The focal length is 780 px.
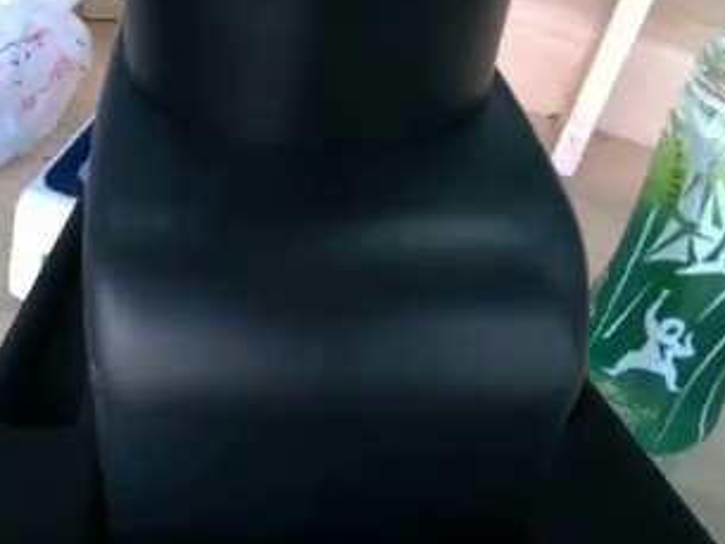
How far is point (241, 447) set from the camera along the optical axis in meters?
0.06

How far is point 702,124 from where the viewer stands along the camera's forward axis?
11.61 inches

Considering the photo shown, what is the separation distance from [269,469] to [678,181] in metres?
0.27

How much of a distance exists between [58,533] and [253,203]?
3.5 centimetres

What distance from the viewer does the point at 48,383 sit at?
0.263 ft

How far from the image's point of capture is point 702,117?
0.29m

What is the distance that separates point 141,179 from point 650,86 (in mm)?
623

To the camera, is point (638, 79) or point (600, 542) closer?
point (600, 542)

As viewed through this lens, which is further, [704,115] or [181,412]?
[704,115]

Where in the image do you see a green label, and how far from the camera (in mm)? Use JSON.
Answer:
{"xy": [719, 248], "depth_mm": 301}

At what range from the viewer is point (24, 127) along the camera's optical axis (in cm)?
44.4

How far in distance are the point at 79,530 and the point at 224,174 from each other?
0.04 metres

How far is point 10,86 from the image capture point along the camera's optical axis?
42.6cm

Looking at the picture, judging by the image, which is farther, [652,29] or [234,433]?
[652,29]

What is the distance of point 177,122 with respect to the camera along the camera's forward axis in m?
0.07

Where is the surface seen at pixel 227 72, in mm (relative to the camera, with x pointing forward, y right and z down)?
(60, -11, -16)

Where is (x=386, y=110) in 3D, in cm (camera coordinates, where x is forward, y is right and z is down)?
(6.3, 0.2, -1.3)

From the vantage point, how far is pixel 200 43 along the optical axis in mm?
60
